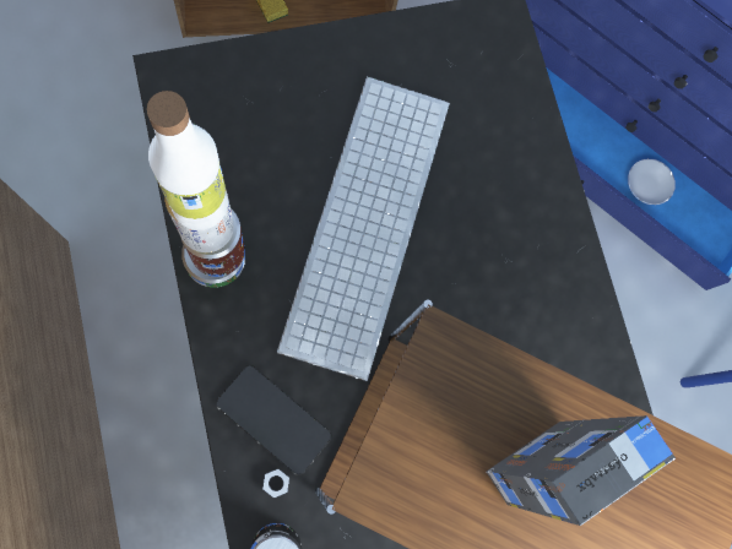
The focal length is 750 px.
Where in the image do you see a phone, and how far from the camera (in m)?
(274, 419), 1.004 m

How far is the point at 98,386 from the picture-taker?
71.44 inches

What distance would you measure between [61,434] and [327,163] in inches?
32.24

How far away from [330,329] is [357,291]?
0.07m

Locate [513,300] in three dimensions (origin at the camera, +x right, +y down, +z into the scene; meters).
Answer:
(0.212, 0.038, 1.085)

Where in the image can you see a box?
(580,467)

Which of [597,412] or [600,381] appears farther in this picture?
[600,381]

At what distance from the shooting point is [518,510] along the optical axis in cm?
75.0

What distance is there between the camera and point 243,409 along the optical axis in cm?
100.2

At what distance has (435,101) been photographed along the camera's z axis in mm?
1125

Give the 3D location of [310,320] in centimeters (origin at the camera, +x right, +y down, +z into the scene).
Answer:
(-7.6, 6.3, 103.0)

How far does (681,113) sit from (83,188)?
1486 mm

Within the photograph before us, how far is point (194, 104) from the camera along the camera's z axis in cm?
109.8

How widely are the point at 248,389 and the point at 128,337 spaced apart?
945mm

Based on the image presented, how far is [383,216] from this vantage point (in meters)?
1.08

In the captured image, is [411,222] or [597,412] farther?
[411,222]

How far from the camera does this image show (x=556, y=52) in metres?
1.91

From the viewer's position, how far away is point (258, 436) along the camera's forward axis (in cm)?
99.7
